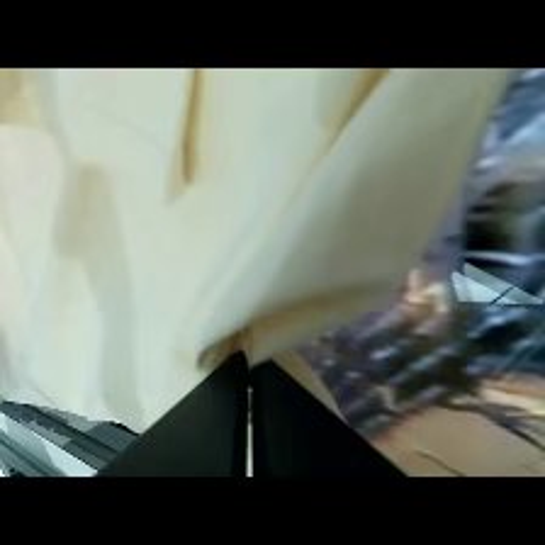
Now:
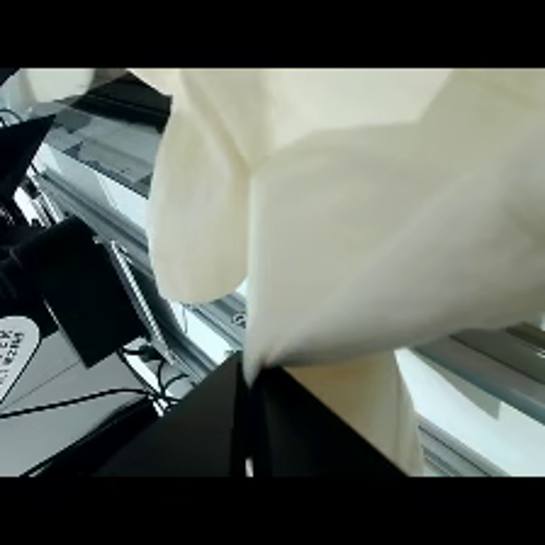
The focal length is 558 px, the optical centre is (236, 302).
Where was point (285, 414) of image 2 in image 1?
on the gripper
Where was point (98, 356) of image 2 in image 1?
out of view
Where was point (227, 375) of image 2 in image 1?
on the gripper
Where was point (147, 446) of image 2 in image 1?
on the gripper
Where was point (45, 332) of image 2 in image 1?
out of view
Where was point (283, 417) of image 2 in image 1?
on the gripper
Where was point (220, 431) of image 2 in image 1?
on the gripper
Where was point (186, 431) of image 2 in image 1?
on the gripper
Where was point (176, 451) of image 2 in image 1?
on the gripper
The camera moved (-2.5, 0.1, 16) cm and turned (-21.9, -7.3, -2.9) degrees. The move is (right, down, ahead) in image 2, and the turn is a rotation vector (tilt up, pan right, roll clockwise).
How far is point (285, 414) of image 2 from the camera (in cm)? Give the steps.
In image 1: it moves with the camera, so can't triangulate
Depth by eye ≈ 12.2 cm
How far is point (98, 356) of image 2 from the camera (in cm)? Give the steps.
In image 1: out of view, so can't triangulate
Depth by eye ≈ 54.8 cm
